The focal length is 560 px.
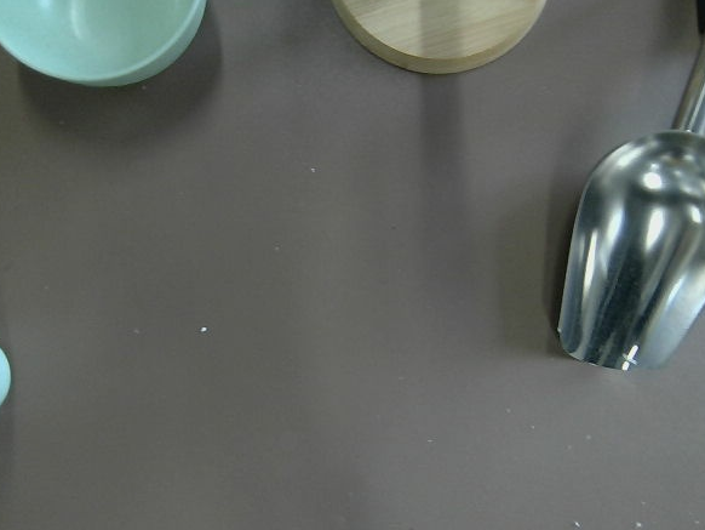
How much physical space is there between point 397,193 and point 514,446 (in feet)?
0.593

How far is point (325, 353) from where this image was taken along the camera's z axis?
364 mm

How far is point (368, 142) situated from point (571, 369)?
0.198 metres

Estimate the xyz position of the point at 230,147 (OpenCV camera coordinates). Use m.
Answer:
(-0.080, -0.078, 0.370)

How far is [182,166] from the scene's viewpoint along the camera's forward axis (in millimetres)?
369

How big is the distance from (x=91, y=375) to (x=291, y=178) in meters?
0.183

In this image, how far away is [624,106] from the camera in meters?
0.370

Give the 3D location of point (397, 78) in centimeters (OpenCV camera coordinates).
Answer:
(3.0, -12.3, 37.1)

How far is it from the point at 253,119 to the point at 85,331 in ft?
0.583

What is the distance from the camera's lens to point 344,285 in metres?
0.366

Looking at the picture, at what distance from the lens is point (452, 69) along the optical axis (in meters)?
0.367

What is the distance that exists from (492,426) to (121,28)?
13.86 inches

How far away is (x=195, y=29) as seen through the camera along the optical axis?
1.085ft

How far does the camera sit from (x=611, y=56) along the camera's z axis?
1.217 feet

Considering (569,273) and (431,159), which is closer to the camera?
(569,273)

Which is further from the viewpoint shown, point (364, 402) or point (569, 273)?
point (364, 402)

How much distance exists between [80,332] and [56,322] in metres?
0.018

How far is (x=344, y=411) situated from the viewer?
0.363m

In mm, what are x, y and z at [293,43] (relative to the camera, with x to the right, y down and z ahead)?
(-39, -147, 372)

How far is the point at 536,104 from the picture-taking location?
0.370 meters
